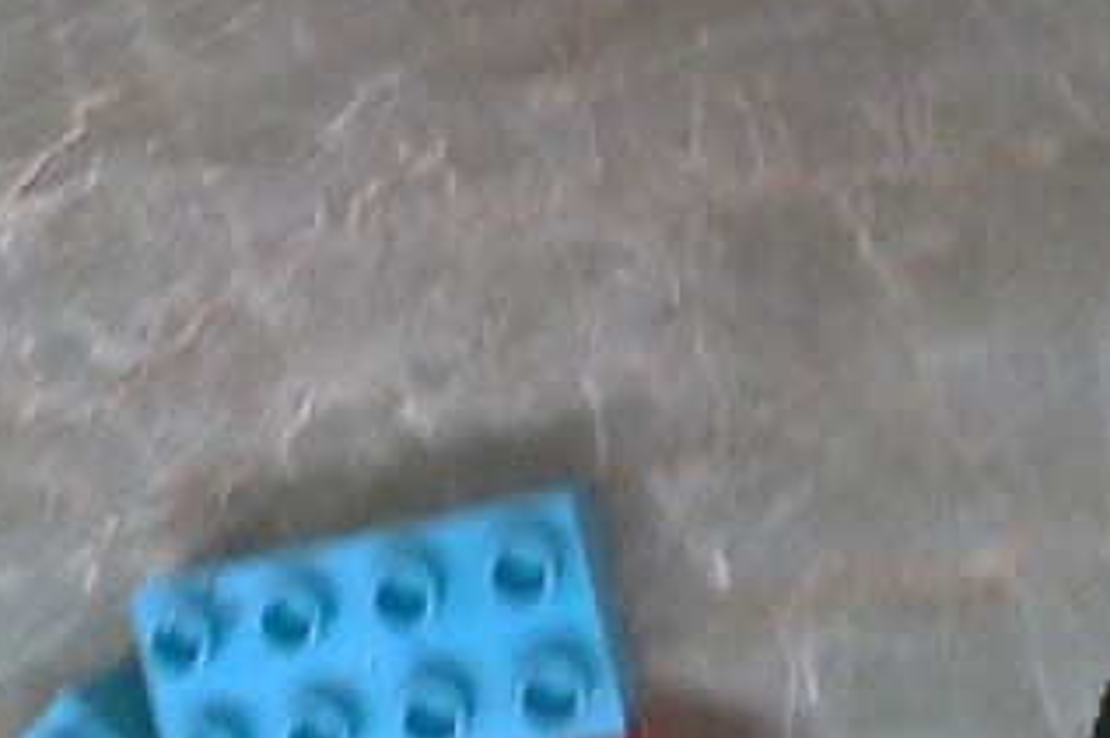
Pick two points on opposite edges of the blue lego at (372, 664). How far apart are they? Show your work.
Actual span ≈ 6.4 cm
Edge pixels: (156, 713), (607, 613)
Span in the image = √((607 − 156)² + (713 − 613)²) = 462 px
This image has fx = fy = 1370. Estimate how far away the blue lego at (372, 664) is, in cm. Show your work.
Depth = focal length × actual span / span in the image = 1370 × 6.4 / 462 = 19.0 cm
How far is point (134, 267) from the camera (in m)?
0.21
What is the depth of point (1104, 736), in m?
0.09
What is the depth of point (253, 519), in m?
0.21
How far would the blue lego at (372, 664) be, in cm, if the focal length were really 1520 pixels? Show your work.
Depth = focal length × actual span / span in the image = 1520 × 6.4 / 462 = 21.1 cm
